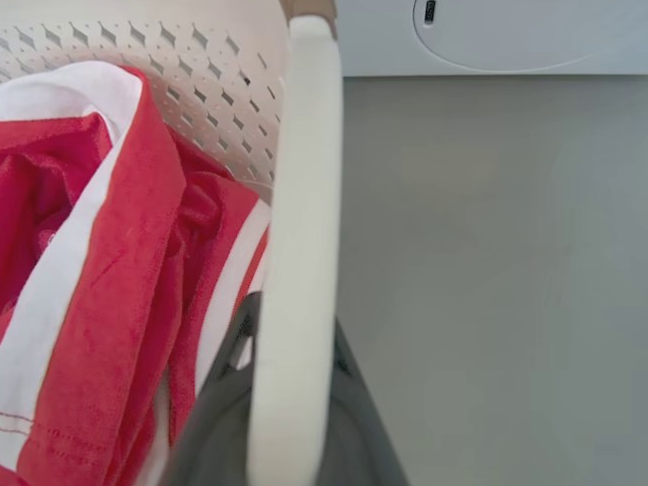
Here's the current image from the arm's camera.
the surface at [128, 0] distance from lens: 6 inches
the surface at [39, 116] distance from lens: 6 inches
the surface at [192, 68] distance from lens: 6 inches
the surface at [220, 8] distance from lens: 6 inches
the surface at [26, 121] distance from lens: 6 inches
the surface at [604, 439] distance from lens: 8 inches
